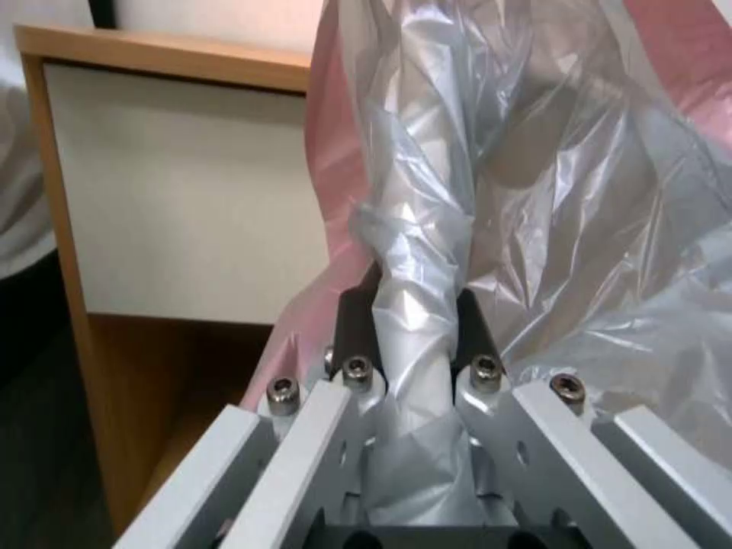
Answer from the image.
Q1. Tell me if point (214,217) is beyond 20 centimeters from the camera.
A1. yes

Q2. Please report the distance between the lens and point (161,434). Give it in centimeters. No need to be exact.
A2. 46 centimeters

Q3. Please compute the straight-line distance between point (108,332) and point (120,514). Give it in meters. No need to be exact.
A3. 0.15 meters

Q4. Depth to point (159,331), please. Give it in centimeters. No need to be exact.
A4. 45 centimeters

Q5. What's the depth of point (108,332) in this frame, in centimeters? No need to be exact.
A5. 34 centimeters

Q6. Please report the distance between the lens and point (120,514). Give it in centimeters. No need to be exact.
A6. 38 centimeters

